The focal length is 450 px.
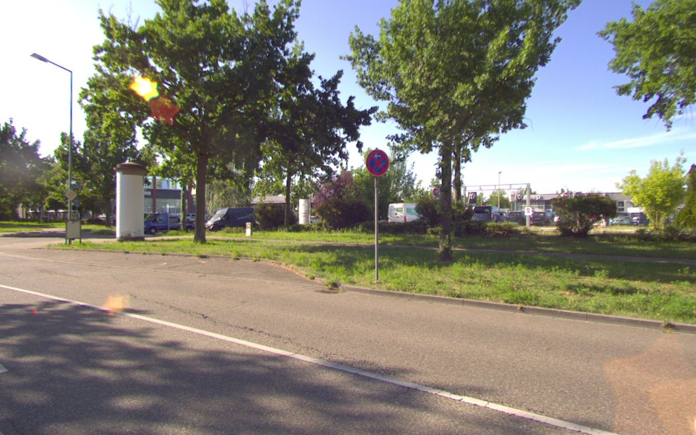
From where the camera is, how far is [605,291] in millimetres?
8455

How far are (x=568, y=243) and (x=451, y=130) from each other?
30.8ft

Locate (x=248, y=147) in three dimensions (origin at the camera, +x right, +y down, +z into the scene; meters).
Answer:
(-3.70, -2.51, 16.38)

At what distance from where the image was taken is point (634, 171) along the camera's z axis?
25.8 metres

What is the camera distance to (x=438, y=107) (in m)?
11.4

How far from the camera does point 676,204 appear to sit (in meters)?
24.8

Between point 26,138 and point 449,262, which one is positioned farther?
point 26,138

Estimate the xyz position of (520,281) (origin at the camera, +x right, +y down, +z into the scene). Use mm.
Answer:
(3545, 1274, 9345)

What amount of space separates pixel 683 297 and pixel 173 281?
10.7m

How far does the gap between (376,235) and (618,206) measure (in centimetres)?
1115

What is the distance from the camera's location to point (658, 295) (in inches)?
316

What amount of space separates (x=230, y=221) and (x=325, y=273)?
40.5 metres

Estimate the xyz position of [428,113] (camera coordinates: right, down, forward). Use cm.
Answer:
(219, -277, 1217)

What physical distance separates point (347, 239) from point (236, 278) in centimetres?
1156

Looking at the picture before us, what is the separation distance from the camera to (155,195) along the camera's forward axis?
6851 cm

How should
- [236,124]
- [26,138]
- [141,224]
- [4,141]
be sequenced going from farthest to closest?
[26,138]
[4,141]
[141,224]
[236,124]

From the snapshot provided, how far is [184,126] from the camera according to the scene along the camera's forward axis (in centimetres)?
1777

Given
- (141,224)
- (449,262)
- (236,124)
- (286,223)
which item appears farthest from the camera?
(286,223)

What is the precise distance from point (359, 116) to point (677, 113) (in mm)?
14058

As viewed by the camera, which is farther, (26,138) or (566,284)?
(26,138)

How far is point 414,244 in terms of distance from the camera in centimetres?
1976

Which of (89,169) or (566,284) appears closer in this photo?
(566,284)

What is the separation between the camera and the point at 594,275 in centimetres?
1031
